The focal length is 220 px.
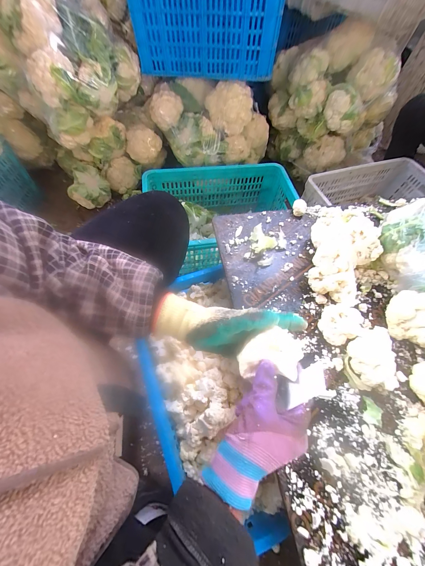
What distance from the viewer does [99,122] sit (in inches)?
41.83

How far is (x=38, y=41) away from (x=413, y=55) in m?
1.609

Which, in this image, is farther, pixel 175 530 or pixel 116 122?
pixel 116 122

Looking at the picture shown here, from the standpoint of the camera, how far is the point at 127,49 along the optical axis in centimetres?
104.6

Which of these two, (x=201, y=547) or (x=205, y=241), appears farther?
(x=205, y=241)

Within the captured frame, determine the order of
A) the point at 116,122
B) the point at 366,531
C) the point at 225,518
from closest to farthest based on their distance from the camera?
the point at 225,518 < the point at 366,531 < the point at 116,122

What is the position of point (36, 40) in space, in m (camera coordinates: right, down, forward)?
(-0.653, -0.898, 0.824)

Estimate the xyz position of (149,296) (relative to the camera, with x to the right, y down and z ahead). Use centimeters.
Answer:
(-8.6, 1.8, 30.1)

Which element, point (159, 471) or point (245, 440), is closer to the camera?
point (245, 440)

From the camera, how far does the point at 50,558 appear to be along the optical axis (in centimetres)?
14.2

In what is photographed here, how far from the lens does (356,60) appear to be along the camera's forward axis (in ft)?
2.514

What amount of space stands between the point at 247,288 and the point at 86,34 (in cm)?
124.1

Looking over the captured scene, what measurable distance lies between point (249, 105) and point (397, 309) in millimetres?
986

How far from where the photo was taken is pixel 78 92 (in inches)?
33.89

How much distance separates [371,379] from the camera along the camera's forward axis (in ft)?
1.248

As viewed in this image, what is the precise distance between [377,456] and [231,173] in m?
0.884

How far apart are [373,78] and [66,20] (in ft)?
3.867

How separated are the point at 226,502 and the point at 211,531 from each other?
0.079 ft

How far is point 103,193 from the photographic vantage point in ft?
3.537

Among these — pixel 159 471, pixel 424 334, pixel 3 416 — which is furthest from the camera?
pixel 159 471

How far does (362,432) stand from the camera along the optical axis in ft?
1.208

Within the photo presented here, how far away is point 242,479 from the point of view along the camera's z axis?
219 millimetres

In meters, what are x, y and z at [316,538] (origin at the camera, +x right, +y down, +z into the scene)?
(0.142, 0.349, 0.304)
